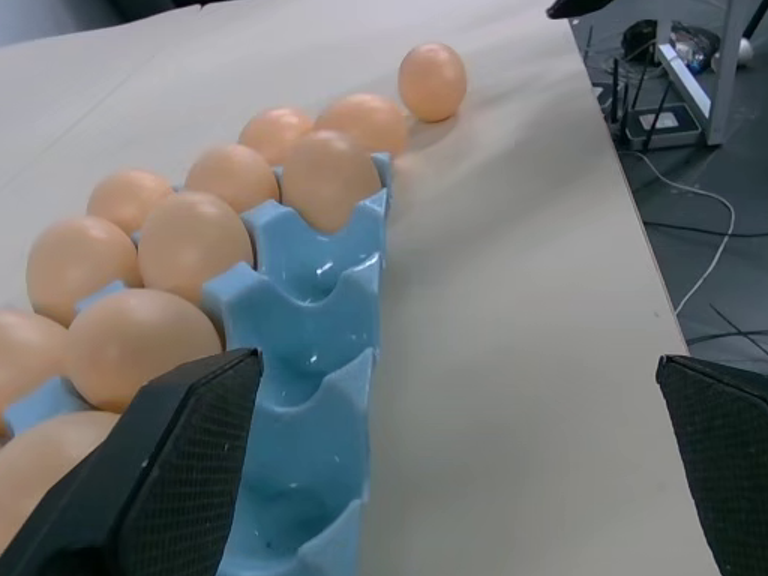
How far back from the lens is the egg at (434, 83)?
Depth: 0.312 m.
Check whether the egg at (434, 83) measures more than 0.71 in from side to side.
Yes
